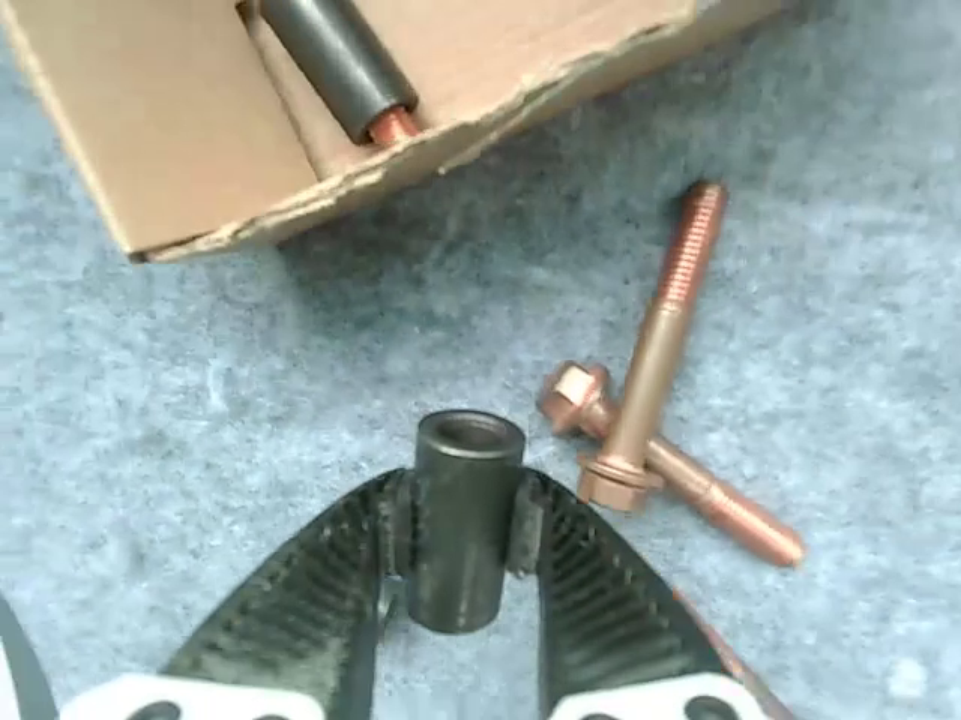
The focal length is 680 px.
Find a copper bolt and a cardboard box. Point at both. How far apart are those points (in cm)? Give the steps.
Copper bolt: pixel (611, 476), depth ≈ 14.7 cm
Cardboard box: pixel (204, 146), depth ≈ 13.7 cm
Gap in the image plane ≈ 10.8 cm
Depth gap = 14.7 − 13.7 = 1.0 cm
Distance = √(gap in the image plane² + depth gap²) = √(10.8² + 1.0²) = 10.8 cm
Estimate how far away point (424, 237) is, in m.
0.165
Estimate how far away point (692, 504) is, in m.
0.165
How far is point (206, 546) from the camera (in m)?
0.197
